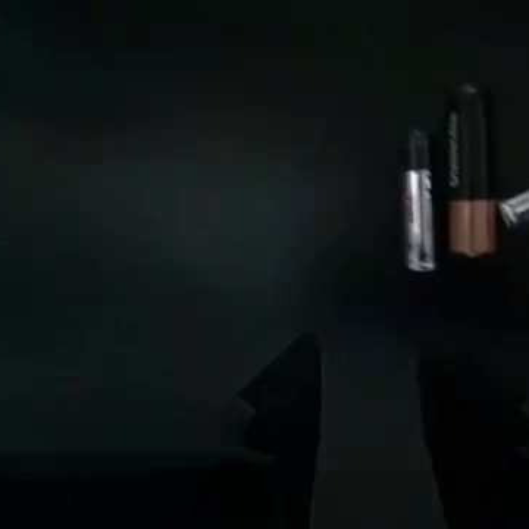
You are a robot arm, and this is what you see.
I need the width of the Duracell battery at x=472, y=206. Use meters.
That'd be about 0.013 meters.

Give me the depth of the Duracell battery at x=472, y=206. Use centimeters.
Its depth is about 14.8 centimeters.

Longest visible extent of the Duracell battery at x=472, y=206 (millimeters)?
Around 55 millimeters long.

